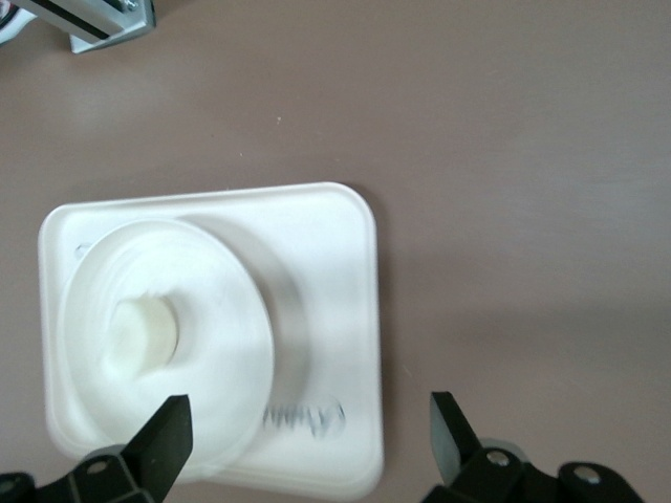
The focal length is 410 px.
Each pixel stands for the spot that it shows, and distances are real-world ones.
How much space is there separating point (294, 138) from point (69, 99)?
219 millimetres

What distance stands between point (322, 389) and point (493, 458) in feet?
0.646

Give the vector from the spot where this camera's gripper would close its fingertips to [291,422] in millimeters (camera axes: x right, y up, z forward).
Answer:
(-23, -65, 133)

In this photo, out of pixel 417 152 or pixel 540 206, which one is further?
pixel 417 152

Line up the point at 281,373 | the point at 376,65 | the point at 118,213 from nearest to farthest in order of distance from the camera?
the point at 376,65
the point at 281,373
the point at 118,213

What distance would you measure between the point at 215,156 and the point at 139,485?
24.9 centimetres

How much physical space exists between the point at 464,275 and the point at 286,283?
0.404ft

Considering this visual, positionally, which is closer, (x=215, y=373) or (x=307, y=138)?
(x=307, y=138)

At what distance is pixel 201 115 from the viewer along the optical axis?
0.316 metres

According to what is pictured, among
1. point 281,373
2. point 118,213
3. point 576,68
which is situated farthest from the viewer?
point 118,213

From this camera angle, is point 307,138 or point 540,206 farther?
point 307,138

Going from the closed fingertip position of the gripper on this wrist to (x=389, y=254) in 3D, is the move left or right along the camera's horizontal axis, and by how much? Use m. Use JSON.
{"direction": "right", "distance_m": 0.046}

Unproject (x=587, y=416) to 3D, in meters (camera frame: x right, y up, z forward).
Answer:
(0.152, -0.100, 0.244)

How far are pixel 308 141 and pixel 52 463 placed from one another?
37.6 cm

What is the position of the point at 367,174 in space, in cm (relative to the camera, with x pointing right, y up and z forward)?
(2.0, 5.4, 27.9)

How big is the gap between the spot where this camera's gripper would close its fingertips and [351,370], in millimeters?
121

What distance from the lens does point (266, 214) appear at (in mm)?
295

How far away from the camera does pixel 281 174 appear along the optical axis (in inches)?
11.71

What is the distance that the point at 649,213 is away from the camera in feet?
0.760

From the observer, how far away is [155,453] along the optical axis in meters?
0.119

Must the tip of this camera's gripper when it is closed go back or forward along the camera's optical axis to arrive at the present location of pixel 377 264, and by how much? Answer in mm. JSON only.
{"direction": "forward", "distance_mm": 115}

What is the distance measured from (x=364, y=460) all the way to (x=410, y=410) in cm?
4.9

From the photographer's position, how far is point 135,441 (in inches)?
4.57

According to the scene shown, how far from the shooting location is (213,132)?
1.027ft

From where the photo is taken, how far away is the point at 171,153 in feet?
1.065

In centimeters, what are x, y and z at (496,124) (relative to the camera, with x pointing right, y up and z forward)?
(10.0, 8.1, 25.4)

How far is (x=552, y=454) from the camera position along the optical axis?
0.823 ft
